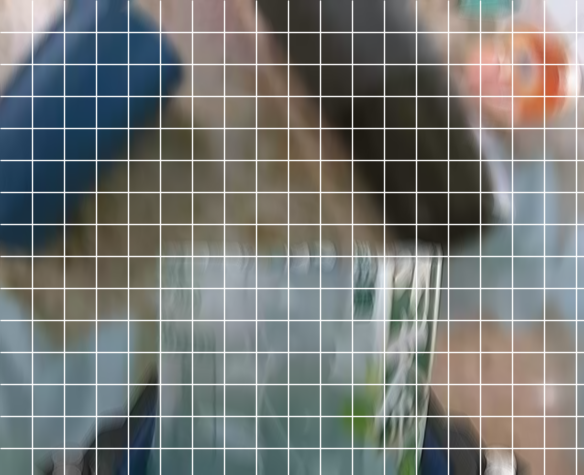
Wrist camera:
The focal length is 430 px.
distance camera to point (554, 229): 22.2 centimeters
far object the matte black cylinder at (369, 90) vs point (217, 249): point (217, 249)
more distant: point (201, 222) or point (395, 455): point (201, 222)
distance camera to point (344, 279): 6.1 centimeters
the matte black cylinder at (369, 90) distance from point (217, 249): 8.8 centimeters
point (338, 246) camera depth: 18.6 centimeters
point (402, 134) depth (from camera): 14.8 centimeters
